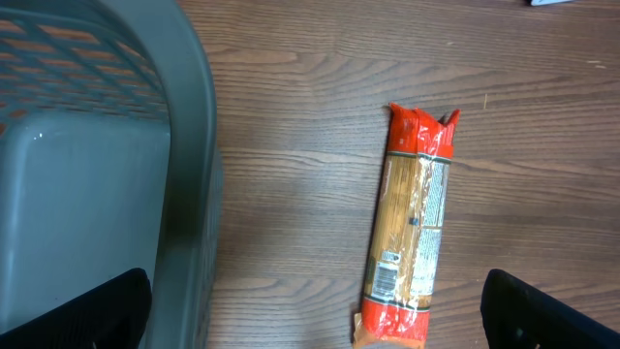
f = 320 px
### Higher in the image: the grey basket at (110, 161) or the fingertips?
the grey basket at (110, 161)

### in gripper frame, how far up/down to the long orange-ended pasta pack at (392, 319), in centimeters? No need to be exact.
25 centimeters down

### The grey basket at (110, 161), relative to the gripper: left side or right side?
left

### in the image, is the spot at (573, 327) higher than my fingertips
no

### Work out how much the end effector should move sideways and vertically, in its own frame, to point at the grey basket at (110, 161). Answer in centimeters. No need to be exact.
23 centimeters left, 7 centimeters down

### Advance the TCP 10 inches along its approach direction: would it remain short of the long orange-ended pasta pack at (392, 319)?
no

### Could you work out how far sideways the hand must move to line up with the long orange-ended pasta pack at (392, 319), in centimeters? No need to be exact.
10 centimeters right

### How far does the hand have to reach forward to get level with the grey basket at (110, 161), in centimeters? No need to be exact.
approx. 26 centimeters

